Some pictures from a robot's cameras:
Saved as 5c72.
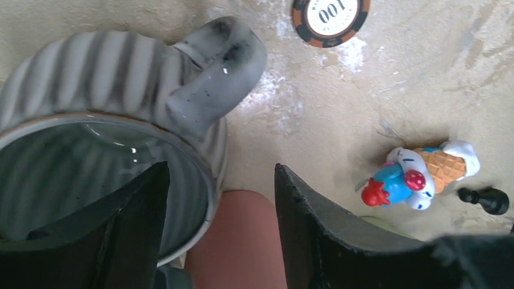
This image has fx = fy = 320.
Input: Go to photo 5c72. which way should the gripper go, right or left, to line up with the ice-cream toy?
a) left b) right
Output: b)
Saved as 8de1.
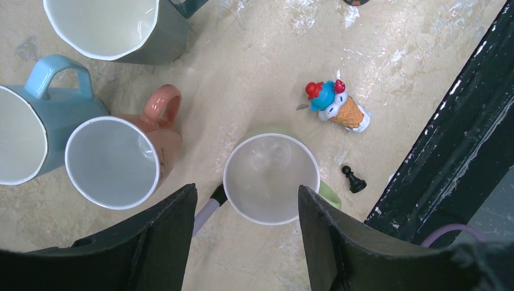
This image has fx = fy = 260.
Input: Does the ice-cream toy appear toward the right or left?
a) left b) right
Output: b)
